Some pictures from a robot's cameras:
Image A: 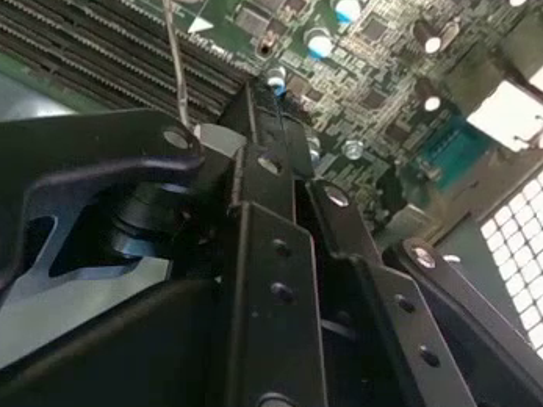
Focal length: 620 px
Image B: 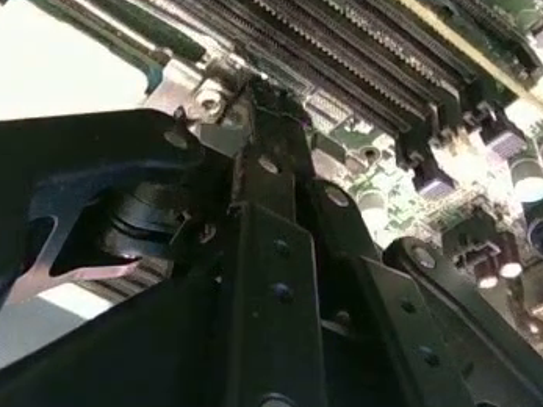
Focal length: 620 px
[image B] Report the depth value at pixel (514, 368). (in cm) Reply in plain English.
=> I'd say 10.1 cm.
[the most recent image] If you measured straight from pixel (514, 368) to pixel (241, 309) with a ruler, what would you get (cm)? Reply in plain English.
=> I get 4.9 cm.
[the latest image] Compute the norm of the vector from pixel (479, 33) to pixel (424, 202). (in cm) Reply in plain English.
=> 5.7 cm or so.
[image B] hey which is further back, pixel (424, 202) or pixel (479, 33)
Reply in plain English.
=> Pixel (424, 202), I'd say.
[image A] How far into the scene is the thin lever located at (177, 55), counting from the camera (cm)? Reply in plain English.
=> It's roughly 20.5 cm from the lens.
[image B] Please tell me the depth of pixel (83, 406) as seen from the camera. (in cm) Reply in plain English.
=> That's 6.2 cm.
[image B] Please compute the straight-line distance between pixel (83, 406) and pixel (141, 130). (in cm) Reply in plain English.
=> That's roughly 5.5 cm.
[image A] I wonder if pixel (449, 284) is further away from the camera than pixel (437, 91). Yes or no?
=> no
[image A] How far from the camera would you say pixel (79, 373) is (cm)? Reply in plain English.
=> The depth is 6.5 cm.
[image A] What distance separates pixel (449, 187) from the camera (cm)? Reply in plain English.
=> Maybe 22.9 cm.
